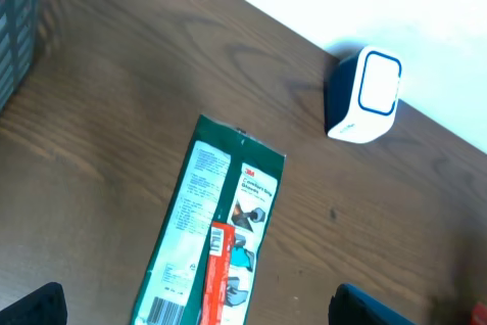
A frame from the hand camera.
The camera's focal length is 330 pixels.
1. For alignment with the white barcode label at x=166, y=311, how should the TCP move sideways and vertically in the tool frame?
left 3.2 centimetres, down 21.5 centimetres
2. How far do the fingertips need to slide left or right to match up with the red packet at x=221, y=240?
right 3.1 centimetres
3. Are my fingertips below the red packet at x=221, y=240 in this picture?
yes
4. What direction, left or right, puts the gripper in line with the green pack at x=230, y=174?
right
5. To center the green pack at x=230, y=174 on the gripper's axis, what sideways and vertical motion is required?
right 4.4 centimetres, down 10.6 centimetres
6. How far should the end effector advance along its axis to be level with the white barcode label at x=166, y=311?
19.7 centimetres
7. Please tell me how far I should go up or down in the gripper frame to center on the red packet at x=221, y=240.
down 16.7 centimetres
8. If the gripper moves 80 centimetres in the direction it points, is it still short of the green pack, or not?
no
